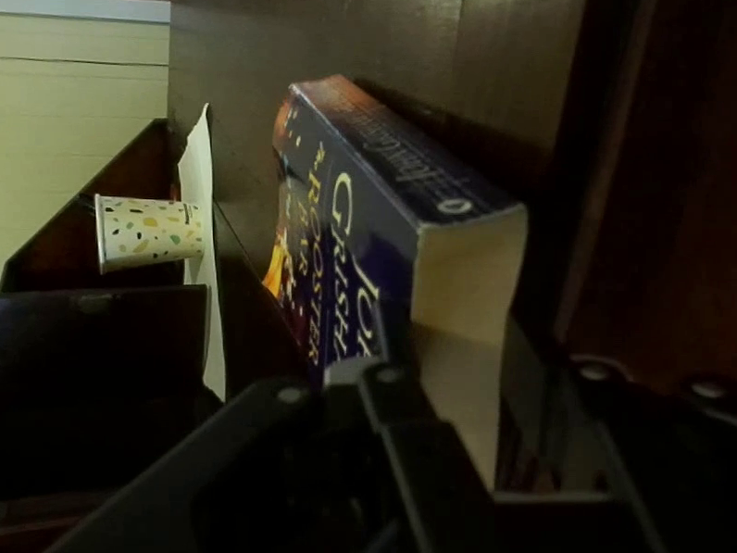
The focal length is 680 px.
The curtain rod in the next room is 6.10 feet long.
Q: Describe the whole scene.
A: The view is turned on its side, with a thick, dark blue book on a dark brown surface and black gripper parts in front of it. Off to the left, a white cup with colourful speckles is on a pale sheet. Behind that is a light yellowish wall.
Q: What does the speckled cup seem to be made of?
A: It seems to be made of paper.
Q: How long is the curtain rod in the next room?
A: It is 6.10 feet long.
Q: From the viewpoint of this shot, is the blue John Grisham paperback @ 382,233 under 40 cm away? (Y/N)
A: Y
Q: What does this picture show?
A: A John Grisham book rests on a dark surface near black gripper parts, with a speckled cup in the background.
